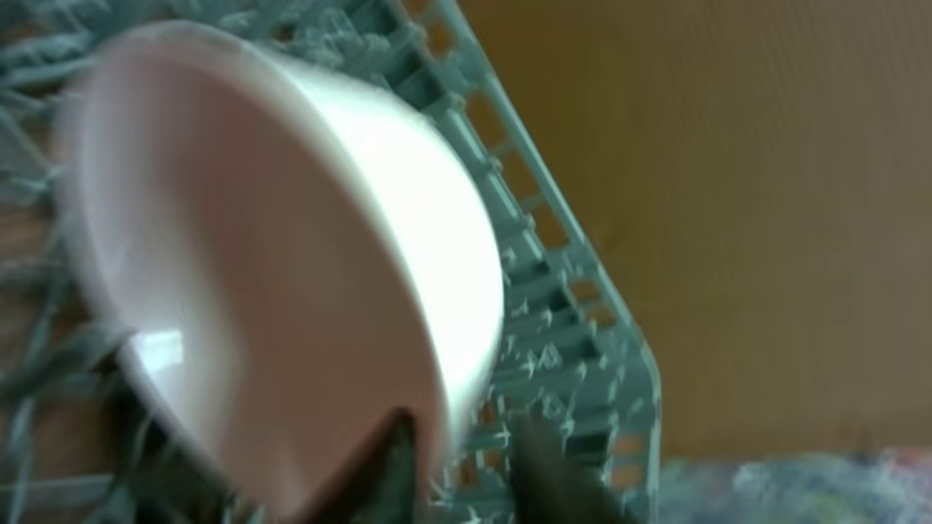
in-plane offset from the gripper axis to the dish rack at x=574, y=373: right 10.3 cm and down 20.8 cm
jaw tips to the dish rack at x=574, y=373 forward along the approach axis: 28.7 cm
